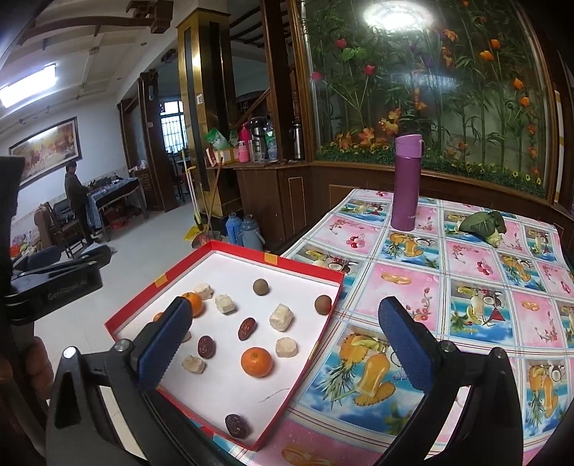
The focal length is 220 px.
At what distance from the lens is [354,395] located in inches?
6.95

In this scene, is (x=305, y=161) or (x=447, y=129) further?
(x=305, y=161)

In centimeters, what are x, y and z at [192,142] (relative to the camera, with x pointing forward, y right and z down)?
(203.0, -96.5, -98.2)

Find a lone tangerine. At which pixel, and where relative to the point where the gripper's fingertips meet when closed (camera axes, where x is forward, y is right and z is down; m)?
(256, 361), offset (0.066, -0.029, 0.089)

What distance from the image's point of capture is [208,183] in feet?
6.96

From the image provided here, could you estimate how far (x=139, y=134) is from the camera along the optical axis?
3392mm

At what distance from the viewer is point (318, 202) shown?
5.318ft

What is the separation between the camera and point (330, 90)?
1256 mm

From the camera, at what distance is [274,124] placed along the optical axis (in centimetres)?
152.7

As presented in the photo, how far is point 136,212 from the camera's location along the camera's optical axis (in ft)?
11.53

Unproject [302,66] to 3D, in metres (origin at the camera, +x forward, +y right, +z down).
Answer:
(1.198, 0.126, -1.185)

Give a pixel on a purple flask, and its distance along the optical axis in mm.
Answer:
[407,182], 423 mm

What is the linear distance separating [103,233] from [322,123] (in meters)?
3.40

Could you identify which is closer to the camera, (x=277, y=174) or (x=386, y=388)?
(x=386, y=388)

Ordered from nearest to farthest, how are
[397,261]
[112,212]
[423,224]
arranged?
1. [397,261]
2. [423,224]
3. [112,212]

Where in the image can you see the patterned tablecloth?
(477,258)

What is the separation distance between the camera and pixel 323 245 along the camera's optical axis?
0.44 metres

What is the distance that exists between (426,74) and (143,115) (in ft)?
12.46

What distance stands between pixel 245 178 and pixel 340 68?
1126 mm

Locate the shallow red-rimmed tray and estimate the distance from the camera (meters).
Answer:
(305, 267), 0.342 meters

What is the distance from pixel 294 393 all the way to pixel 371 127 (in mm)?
1452
